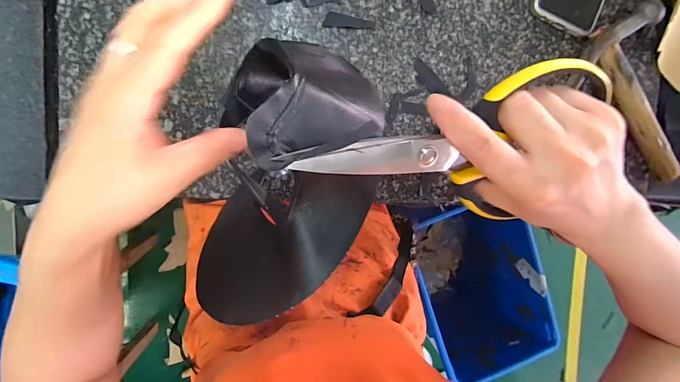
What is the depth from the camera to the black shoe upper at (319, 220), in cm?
22.3
